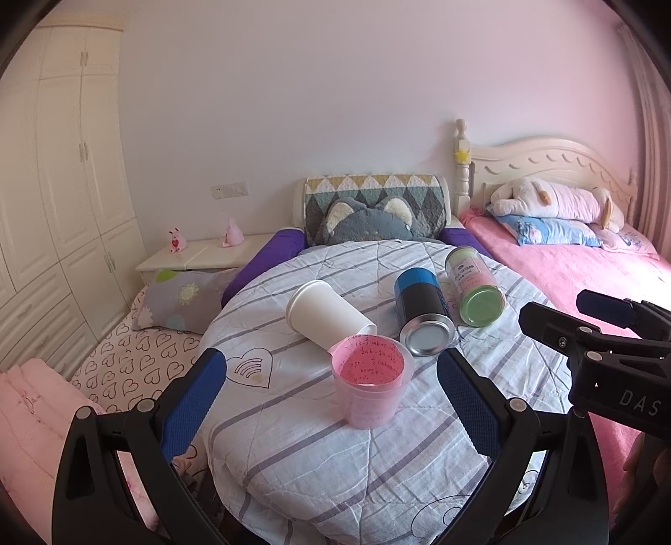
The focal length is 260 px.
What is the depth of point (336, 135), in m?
1.205
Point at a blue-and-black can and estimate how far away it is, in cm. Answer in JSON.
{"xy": [427, 328], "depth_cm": 26.1}
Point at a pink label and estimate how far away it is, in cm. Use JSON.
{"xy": [371, 360], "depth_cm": 23.8}
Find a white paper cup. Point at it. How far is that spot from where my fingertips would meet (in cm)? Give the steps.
Where the fingertips would meet: pixel (329, 343), depth ~ 13.1 cm
White paper cup: pixel (318, 313), depth ~ 28.9 cm
Ahead = object depth - fingertip depth = 28.9 - 13.1 = 15.8 cm
Right of the fingertips ~ -1.3 cm
Down from the fingertips ~ 0.8 cm
Distance = sqrt(ahead**2 + right**2 + down**2) = sqrt(15.8**2 + (-1.3)**2 + 0.8**2) = 15.9 cm
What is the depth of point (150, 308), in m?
1.058
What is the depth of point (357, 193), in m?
1.167
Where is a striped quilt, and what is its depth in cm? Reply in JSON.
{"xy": [301, 477], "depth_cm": 16.7}
